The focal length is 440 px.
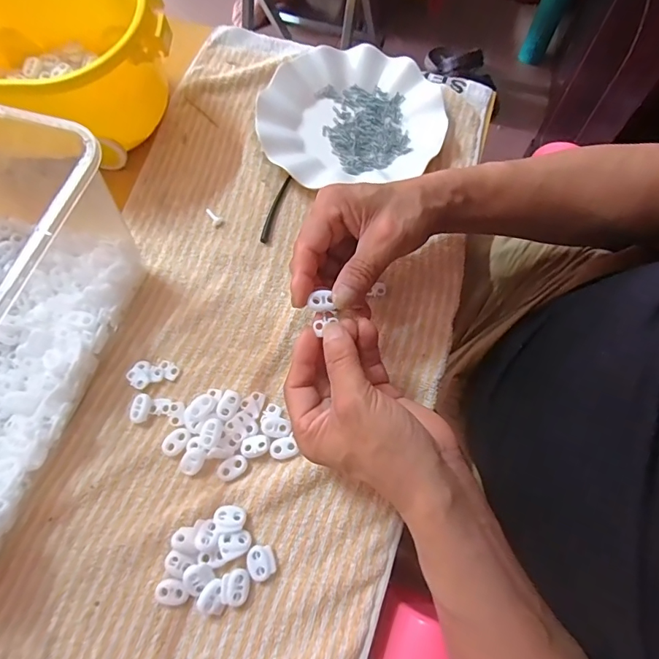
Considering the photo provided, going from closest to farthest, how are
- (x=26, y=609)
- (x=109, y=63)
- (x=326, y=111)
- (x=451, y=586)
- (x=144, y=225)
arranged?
(x=451, y=586) → (x=26, y=609) → (x=109, y=63) → (x=144, y=225) → (x=326, y=111)

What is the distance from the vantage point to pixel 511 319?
42.0 centimetres

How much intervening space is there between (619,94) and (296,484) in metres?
0.89

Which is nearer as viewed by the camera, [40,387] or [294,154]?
[40,387]

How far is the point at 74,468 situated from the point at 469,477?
285 mm

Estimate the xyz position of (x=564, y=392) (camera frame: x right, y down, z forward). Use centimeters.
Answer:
(17.9, 4.7, 32.7)

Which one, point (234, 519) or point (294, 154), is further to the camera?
point (294, 154)

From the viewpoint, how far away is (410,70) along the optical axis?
1.482ft

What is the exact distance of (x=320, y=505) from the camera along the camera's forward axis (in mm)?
326

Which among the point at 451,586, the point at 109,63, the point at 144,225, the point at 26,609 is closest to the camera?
the point at 451,586

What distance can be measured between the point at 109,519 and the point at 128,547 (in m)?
0.03

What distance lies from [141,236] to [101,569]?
269 mm

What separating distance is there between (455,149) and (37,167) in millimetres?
394

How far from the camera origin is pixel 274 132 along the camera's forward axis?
1.407 ft

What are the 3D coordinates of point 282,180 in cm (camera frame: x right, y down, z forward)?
(-4.5, -14.5, 42.7)

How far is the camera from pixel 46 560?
32.0 centimetres

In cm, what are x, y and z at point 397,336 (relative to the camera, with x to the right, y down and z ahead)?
(5.8, 0.6, 36.6)

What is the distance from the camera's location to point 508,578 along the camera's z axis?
25.3 cm

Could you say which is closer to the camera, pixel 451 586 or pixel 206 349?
pixel 451 586

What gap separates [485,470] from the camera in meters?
0.36

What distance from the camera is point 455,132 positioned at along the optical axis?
1.469 ft

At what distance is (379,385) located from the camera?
31.8 cm

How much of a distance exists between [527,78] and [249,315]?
121.0 cm
